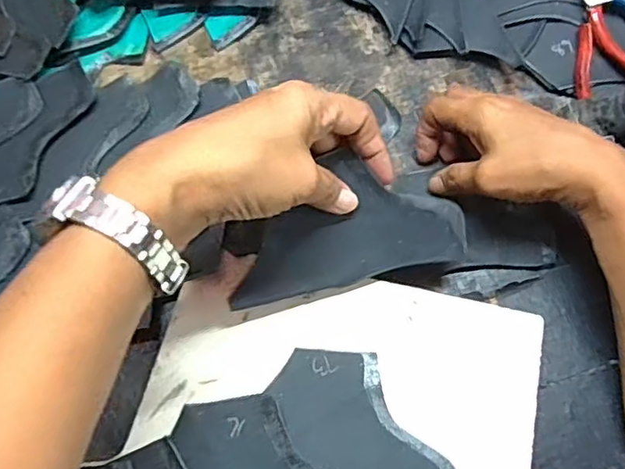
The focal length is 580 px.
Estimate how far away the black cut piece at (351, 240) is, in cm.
34.0
